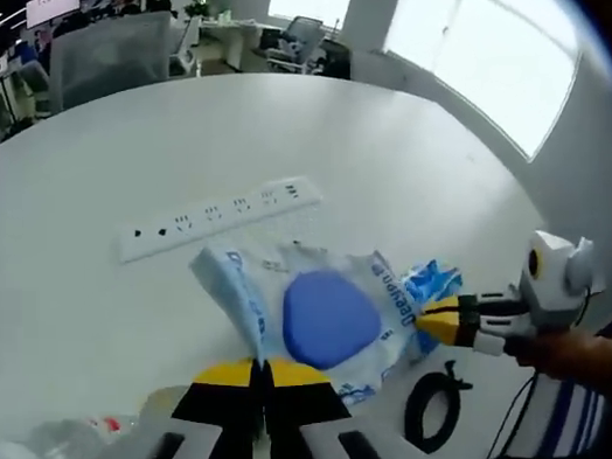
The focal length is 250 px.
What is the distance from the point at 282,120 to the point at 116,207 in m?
0.361

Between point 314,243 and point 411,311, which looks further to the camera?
point 314,243

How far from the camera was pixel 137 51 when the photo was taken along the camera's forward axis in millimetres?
515

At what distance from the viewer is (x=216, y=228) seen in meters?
0.301

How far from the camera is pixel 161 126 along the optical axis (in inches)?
16.17

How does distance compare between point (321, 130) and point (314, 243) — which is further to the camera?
point (321, 130)

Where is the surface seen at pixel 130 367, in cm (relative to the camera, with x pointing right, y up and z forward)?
(-17.7, -14.2, 17.8)

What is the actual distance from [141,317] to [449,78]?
240.2 centimetres

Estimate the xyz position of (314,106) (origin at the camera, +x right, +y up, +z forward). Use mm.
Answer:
(29, 302, 559)

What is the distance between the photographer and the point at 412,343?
0.843 ft

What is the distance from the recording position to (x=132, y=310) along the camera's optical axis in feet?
0.701

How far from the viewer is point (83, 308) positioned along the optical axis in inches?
7.57

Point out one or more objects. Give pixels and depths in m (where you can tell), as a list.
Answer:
- white power strip (221, 217): 0.311 m
- white table (85, 168): 0.311 m
- blue oval lid (321, 315)

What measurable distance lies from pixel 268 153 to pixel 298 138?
0.082 meters

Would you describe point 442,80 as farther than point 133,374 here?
Yes

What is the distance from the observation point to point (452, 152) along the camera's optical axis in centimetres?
63.4

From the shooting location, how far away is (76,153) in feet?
1.081

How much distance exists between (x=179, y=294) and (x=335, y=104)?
22.90 inches
